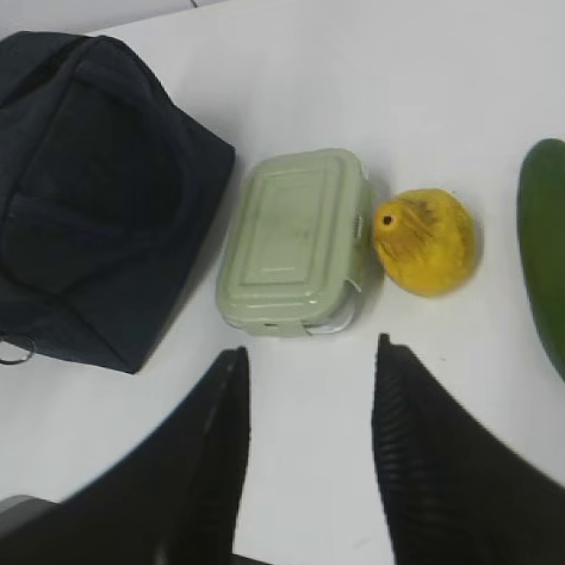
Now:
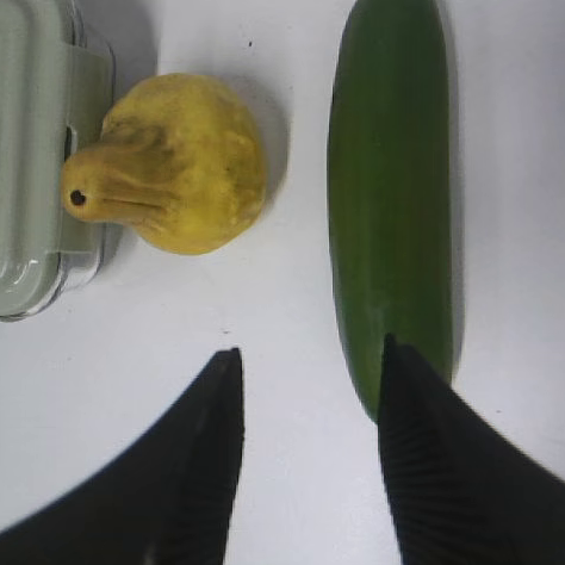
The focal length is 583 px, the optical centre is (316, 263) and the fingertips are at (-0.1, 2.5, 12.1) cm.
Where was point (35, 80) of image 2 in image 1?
[342, 191]
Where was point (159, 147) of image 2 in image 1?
[423, 208]
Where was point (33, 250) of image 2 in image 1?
[334, 278]
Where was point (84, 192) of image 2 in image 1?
[392, 215]
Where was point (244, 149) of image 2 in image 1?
[466, 223]
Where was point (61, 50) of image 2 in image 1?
[358, 178]
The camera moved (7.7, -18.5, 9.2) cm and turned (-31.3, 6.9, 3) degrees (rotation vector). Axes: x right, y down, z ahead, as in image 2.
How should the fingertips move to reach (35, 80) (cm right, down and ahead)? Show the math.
Same point in image 1: (342, 191)
Lens distortion: small
Without the rotation = (342, 191) rotated by (31.3, -6.9, -3) degrees = (252, -199)
Parallax in y = -199 - 80 = -279 px
Pixels from centre = -199 - 263 = -462 px
Depth = (focal length · move down - pixels from centre · move ahead) / parallax = (583 · (-18.5) - (-462) · 9.2) / (-279) = (-10785.5 - (-4250.4)) / (-279) = -6535.1 / (-279) = 23.4 cm
Right of the camera = (x - centre x) · depth / focal length = (35 - 316) · 23.4 / 583 = -11.3 cm
Down from the camera = (y - centre y) · depth / focal length = (80 - 263) · 23.4 / 583 = -7.3 cm
From the fingertips = (right, down, depth) - fingertips = (-11.3, -7.3, 23.4) - (-0.1, 2.5, 12.1) = (-11.2, -9.8, 11.3) cm
Between the fingers? no
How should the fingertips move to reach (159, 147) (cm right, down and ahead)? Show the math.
Same point in image 1: (423, 208)
Lens distortion: small
Without the rotation = (423, 208) rotated by (31.3, -6.9, -3) degrees = (353, -173)
Parallax in y = -173 - 147 = -320 px
Pixels from centre = -173 - 263 = -436 px
Depth = (focal length · move down - pixels from centre · move ahead) / parallax = (583 · (-18.5) - (-436) · 9.2) / (-320) = (-10785.5 - (-4011.2)) / (-320) = -6774.3 / (-320) = 21.2 cm
Right of the camera = (x - centre x) · depth / focal length = (159 - 316) · 21.2 / 583 = -5.7 cm
Down from the camera = (y - centre y) · depth / focal length = (147 - 263) · 21.2 / 583 = -4.2 cm
From the fingertips = (right, down, depth) - fingertips = (-5.7, -4.2, 21.2) - (-0.1, 2.5, 12.1) = (-5.6, -6.7, 9.1) cm
Between the fingers? no
